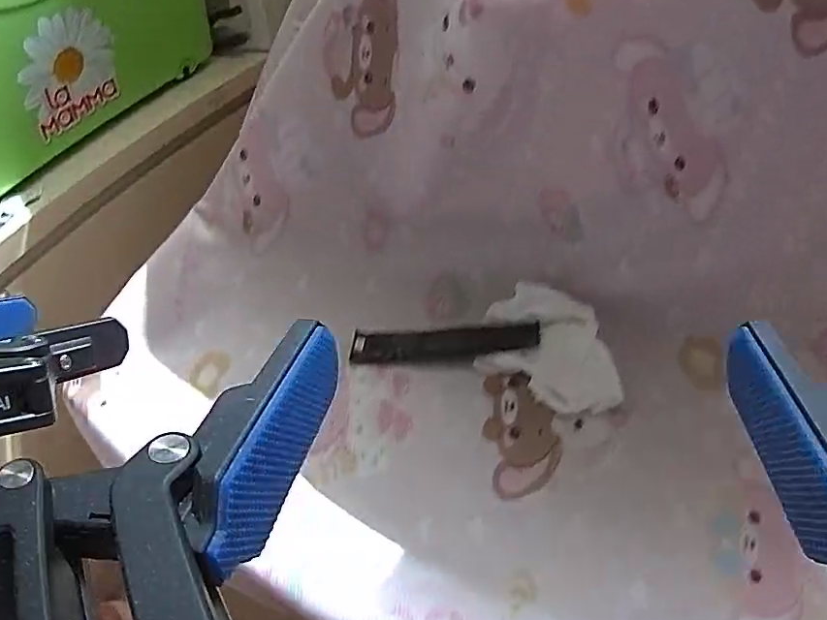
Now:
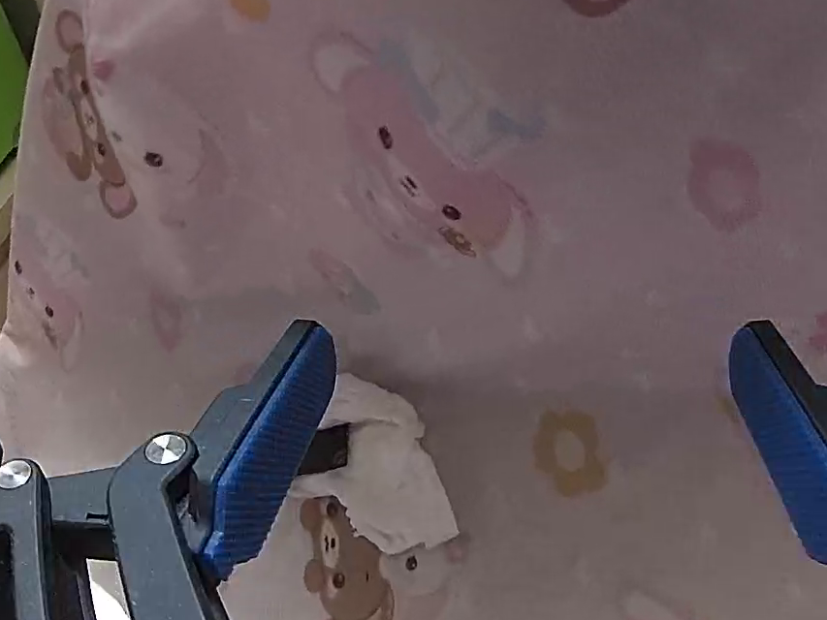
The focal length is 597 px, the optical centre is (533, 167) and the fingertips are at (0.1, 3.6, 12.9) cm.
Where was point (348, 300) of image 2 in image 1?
[558, 232]
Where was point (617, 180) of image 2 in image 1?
[788, 156]
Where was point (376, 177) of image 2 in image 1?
[636, 132]
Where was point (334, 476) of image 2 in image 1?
[523, 355]
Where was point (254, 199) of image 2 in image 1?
[514, 140]
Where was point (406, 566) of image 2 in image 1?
[574, 425]
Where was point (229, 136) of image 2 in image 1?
[520, 88]
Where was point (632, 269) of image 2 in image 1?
[780, 221]
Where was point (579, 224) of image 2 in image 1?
[755, 186]
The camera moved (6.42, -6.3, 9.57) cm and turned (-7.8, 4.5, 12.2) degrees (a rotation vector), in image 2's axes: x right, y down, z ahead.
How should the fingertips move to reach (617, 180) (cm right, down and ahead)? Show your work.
In image 1: (788, 156)
Lens distortion: significant, but it mostly cancels in the depth
Corrected for the turn = (788, 156) rotated by (7.8, -4.5, -12.2) degrees = (722, 28)
Shift in y = 28 - 180 = -152 px
Pixels from centre = 28 - 167 = -139 px
Depth = (focal length * move down - pixels from centre * move ahead) / shift = (597 * (-6.3) - (-139) * 9.57) / (-152) = (-3761.1 - (-1330.23)) / (-152) = -2430.87 / (-152) = 16.0 cm
Right of the camera = (x - centre x) * depth / focal length = (617 - 533) * 16.0 / 597 = 2.3 cm
Down from the camera = (y - centre y) * depth / focal length = (180 - 167) * 16.0 / 597 = 0.3 cm
Offset = (right, down, depth) - fingertips = (2.3, 0.3, 16.0) - (0.1, 3.6, 12.9) = (2.2, -3.3, 3.1) cm
Would closing now pinch that exact spot? no
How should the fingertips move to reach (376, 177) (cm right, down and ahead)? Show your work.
In image 1: (636, 132)
Lens distortion: small
Corrected for the turn = (636, 132) rotated by (7.8, -4.5, -12.2) degrees = (572, 34)
Shift in x = 572 - 376 = 196 px
Pixels from centre = 572 - 533 = 39 px
Depth = (focal length * move right - pixels from centre * move ahead) / shift = (597 * 6.42 - 39 * 9.57) / 196 = (3832.74 - 373.23) / 196 = 3459.51 / 196 = 17.7 cm
Right of the camera = (x - centre x) * depth / focal length = (376 - 533) * 17.7 / 597 = -4.7 cm
Down from the camera = (y - centre y) * depth / focal length = (177 - 167) * 17.7 / 597 = 0.3 cm
Offset = (right, down, depth) - fingertips = (-4.7, 0.3, 17.7) - (0.1, 3.6, 12.9) = (-4.8, -3.3, 4.8) cm
Would closing now pinch that exact spot? no
